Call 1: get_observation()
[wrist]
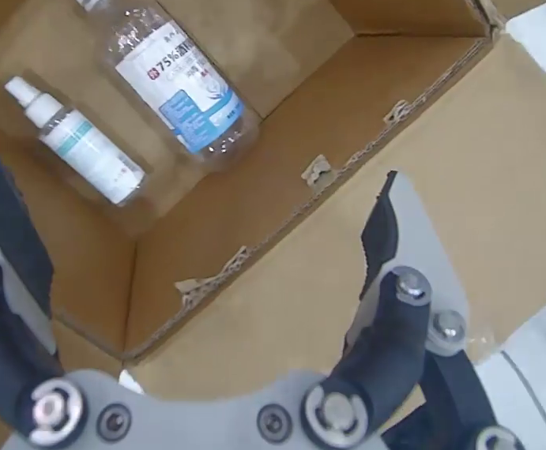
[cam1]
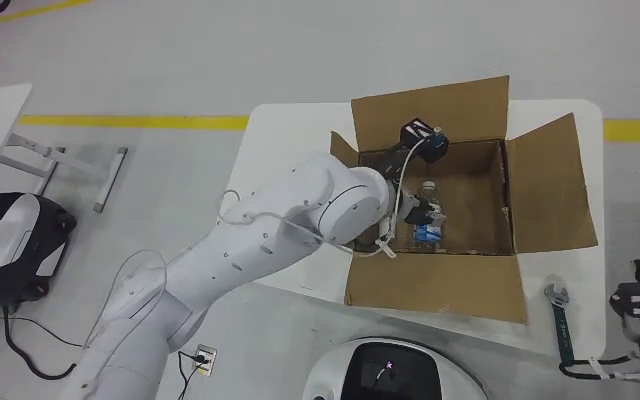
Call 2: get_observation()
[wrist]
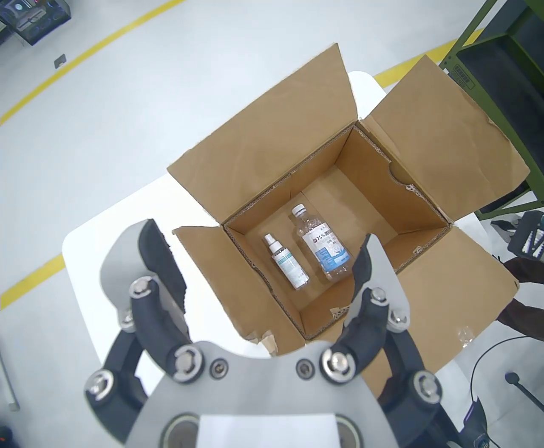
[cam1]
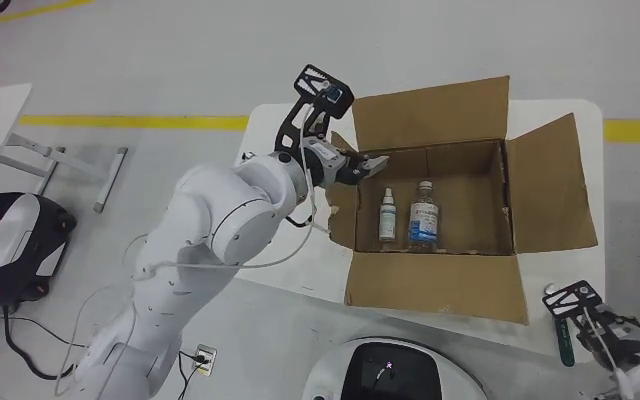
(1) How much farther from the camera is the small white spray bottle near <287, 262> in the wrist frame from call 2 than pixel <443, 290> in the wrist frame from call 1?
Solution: 34.1 cm
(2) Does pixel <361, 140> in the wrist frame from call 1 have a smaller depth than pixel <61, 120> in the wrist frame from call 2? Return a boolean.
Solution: True
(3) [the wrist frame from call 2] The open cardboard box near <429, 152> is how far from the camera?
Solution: About 30.0 cm
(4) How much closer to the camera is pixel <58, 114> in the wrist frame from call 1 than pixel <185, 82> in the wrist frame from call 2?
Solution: 105.0 cm
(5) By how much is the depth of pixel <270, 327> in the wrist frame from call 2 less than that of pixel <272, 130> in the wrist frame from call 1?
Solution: 7.3 cm
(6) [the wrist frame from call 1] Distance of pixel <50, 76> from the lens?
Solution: About 28.0 cm
